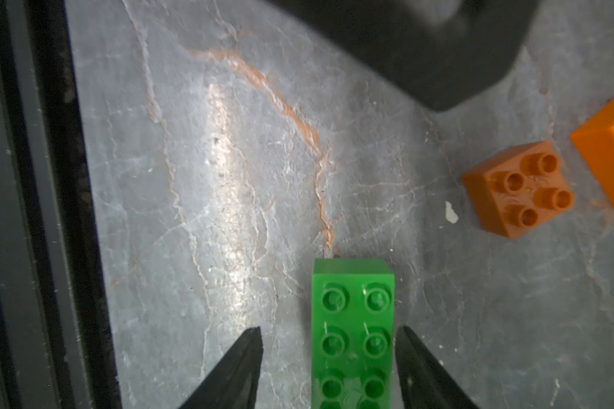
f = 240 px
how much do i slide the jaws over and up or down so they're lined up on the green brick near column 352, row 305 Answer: 0.9 centimeters to the right / 1.6 centimeters up.
